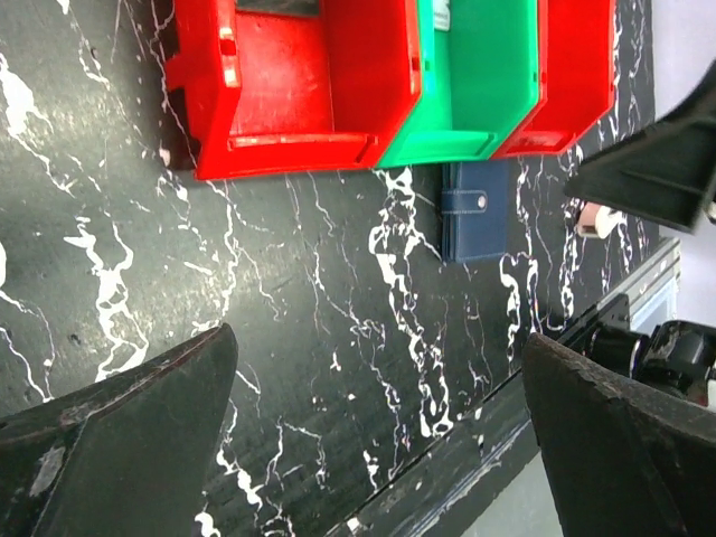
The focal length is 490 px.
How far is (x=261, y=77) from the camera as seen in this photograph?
0.299 m

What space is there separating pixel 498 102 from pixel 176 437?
0.339m

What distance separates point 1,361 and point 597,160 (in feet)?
1.136

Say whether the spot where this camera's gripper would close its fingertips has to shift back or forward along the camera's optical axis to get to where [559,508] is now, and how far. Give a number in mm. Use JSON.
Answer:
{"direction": "back", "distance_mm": 37}

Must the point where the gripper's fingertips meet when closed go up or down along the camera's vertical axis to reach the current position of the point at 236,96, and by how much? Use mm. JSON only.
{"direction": "up", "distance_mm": 96}

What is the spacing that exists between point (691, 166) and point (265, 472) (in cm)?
33.4

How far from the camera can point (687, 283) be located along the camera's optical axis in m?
0.764

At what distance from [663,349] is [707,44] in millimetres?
415

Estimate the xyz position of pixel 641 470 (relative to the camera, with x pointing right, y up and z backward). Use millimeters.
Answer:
(46, -33, -75)

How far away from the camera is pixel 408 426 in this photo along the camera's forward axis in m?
0.423

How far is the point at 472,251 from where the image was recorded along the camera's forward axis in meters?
0.416

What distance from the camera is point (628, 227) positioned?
646 millimetres

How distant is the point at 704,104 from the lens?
25.5cm

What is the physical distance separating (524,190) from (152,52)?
0.359 m

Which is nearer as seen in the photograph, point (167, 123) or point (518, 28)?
point (167, 123)

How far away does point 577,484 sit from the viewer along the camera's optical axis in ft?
0.329

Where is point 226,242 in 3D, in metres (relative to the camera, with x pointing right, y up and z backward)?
(-0.081, 0.016, -0.303)

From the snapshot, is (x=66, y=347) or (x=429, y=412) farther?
(x=429, y=412)

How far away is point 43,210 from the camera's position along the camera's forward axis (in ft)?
0.798

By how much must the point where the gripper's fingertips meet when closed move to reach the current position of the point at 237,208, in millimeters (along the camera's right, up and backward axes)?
(-79, 56, -155)

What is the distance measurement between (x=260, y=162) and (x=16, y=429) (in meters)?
0.216

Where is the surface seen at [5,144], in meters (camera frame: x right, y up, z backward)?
(-0.164, 0.057, -0.231)

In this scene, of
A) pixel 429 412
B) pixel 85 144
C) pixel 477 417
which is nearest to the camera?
pixel 85 144

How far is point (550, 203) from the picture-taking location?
0.521m

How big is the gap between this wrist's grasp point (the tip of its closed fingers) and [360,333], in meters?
0.231

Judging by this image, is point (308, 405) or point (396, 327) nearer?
point (308, 405)

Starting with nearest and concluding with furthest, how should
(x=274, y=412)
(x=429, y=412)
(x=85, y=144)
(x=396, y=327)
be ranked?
(x=85, y=144)
(x=274, y=412)
(x=396, y=327)
(x=429, y=412)
